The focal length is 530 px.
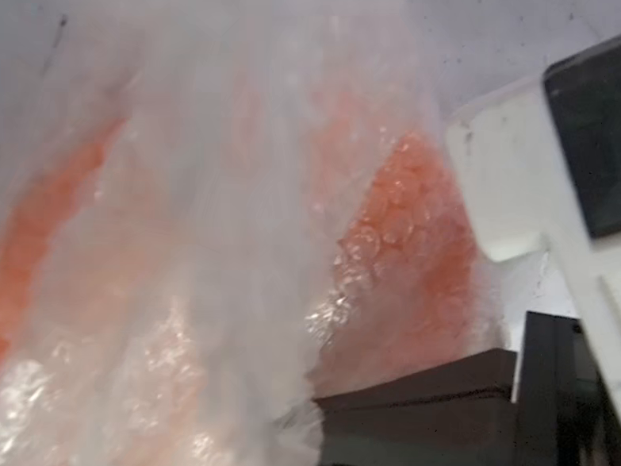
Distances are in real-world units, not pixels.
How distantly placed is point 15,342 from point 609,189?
0.14m

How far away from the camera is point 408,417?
0.443 ft

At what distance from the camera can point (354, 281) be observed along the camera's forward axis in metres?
0.16

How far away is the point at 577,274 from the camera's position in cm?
8.9

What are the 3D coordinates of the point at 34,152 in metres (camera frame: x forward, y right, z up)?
(0.131, -0.063, 0.017)

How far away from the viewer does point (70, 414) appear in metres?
0.15

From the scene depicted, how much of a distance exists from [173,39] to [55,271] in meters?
0.06

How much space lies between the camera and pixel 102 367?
146 mm

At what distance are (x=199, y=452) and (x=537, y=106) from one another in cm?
12.5

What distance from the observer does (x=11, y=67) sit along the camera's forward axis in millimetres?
124

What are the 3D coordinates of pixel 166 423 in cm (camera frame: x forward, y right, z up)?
(15.2, -3.9, -5.0)

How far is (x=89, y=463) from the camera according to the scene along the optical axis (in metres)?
0.15

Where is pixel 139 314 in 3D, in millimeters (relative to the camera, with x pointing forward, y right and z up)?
(144, -44, -20)

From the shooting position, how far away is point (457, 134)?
0.307 feet

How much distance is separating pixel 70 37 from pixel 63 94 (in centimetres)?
1.2

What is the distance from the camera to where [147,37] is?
0.13 m
